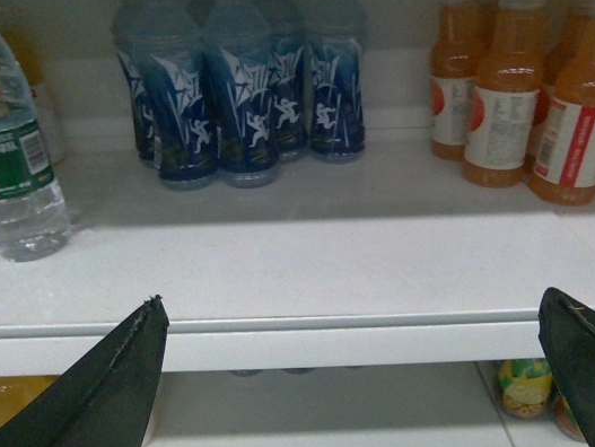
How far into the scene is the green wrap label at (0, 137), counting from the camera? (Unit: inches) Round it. about 13 inches
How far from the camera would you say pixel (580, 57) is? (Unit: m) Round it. about 0.40 metres
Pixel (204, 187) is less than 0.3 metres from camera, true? no
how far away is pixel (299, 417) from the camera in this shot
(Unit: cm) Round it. about 59 centimetres
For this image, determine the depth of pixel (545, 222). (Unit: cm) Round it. about 42 centimetres
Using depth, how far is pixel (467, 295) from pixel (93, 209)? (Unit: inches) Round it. about 15 inches
